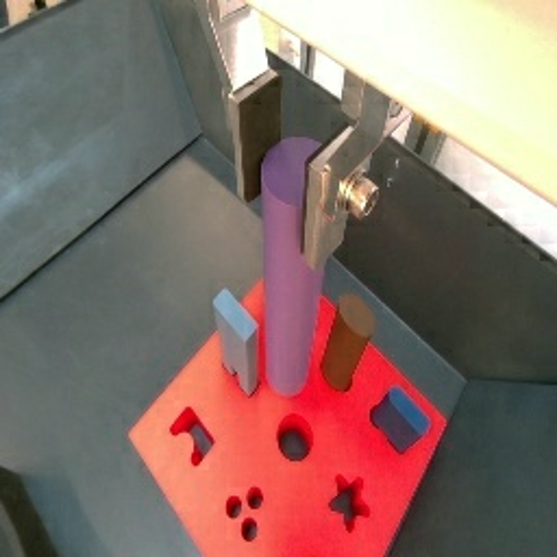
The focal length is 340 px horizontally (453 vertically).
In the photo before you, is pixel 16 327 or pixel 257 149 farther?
pixel 16 327

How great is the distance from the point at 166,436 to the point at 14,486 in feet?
0.521

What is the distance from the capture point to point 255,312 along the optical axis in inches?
15.44

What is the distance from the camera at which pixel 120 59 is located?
0.514 metres

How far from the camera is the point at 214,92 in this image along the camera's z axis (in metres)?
0.512

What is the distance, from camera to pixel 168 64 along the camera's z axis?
550mm

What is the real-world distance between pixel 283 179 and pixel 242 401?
25.1 cm

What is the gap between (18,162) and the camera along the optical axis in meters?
0.451

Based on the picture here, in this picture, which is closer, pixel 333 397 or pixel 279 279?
pixel 279 279

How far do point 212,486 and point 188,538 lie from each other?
0.214 ft

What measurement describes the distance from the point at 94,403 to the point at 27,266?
0.608ft

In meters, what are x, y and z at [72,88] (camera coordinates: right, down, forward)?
(-0.286, -0.205, 0.483)

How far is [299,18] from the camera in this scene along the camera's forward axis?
0.250 feet

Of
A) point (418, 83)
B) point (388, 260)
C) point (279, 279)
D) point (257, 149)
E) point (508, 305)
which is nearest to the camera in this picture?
point (418, 83)

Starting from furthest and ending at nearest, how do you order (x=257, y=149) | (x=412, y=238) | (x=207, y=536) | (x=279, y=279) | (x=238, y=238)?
(x=238, y=238)
(x=412, y=238)
(x=207, y=536)
(x=279, y=279)
(x=257, y=149)

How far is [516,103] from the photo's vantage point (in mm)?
53

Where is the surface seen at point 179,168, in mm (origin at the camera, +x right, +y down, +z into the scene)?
(-152, -135, 556)

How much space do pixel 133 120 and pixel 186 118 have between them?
8.4 cm

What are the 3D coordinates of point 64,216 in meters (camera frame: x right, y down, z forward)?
(-0.295, -0.066, 0.478)

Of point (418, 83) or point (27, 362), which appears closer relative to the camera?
point (418, 83)

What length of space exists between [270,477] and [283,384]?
0.118m

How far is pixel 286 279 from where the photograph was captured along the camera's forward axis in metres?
0.163

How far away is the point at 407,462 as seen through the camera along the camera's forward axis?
331mm
